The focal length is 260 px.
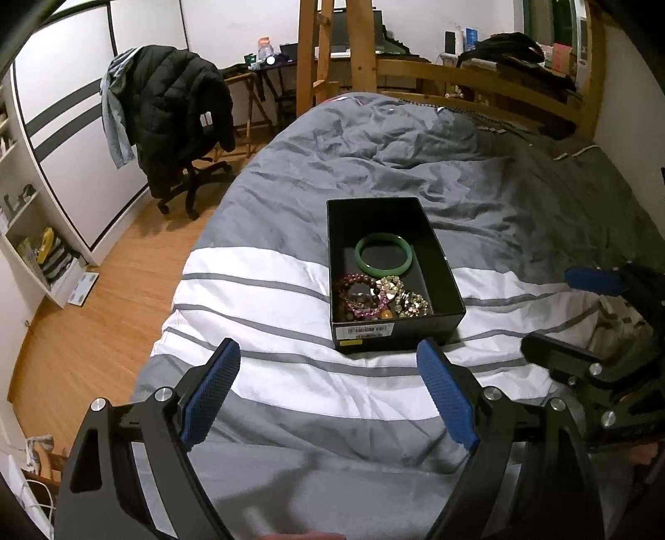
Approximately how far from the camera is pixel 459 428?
65 mm

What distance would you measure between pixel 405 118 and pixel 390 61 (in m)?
0.56

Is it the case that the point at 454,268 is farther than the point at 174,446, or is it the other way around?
the point at 454,268

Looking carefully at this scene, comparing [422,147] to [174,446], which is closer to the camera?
[174,446]

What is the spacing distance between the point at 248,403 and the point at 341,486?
0.380ft

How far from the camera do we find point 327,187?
0.39 meters

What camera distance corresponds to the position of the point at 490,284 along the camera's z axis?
27.2cm

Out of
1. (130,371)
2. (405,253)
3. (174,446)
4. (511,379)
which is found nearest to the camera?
(174,446)

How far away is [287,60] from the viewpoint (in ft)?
4.35

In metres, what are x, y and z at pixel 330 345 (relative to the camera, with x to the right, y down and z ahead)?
(0.001, 0.068, 0.243)

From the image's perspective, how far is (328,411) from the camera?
190mm

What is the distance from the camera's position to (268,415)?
19.9 cm

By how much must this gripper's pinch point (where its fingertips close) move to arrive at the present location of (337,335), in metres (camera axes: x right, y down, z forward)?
(0.007, 0.015, 0.081)

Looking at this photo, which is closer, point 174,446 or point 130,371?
point 174,446

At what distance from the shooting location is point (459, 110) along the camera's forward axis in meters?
0.74

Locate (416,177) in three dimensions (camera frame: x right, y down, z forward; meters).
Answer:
(0.142, -0.161, 0.382)

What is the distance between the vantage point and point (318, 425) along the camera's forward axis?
18.6cm

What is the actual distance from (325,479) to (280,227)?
1.056 ft

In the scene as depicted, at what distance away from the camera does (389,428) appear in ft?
0.59

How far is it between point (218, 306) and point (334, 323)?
0.558 ft

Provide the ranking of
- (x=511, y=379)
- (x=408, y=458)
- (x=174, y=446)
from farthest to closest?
(x=511, y=379)
(x=408, y=458)
(x=174, y=446)

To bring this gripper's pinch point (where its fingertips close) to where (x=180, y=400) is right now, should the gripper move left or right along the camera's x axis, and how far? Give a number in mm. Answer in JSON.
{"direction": "left", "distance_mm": 48}

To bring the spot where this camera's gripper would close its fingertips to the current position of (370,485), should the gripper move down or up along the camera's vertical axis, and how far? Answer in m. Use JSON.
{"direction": "down", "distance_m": 0.105}

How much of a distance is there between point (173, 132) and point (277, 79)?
4.121ft

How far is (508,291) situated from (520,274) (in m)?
0.06

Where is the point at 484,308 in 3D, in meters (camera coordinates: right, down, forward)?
(0.182, 0.038, 0.261)

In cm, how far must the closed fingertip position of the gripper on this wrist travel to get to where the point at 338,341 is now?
9.3
